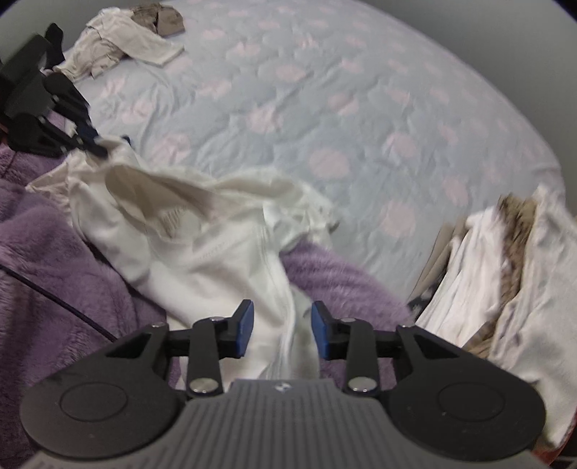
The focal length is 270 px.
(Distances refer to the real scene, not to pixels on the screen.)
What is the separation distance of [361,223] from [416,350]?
35.1 cm

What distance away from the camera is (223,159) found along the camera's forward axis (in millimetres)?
421

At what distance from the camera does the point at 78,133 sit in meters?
0.219

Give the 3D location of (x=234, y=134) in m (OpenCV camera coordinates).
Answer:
(-0.089, -0.193, 0.443)

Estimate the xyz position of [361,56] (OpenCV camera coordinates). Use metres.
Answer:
(0.220, -0.532, 0.610)

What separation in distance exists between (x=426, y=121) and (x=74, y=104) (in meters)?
0.687

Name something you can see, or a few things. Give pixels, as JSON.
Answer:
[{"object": "purple fleece jacket", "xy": [61, 253]}]

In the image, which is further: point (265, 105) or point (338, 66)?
point (338, 66)

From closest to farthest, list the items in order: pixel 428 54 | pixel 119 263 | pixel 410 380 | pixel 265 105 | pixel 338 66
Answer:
pixel 410 380, pixel 119 263, pixel 265 105, pixel 338 66, pixel 428 54

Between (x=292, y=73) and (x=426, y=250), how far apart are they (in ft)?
1.557

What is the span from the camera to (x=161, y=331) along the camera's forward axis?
0.268 feet

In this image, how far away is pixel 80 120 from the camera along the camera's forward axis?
0.220 m

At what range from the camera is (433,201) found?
17.59 inches

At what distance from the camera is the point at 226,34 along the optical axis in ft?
1.893

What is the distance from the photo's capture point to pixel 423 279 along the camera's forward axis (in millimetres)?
344

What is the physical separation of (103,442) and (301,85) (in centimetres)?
62.1

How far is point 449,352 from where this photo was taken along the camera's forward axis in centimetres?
6.7

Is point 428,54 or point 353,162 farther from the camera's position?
point 428,54
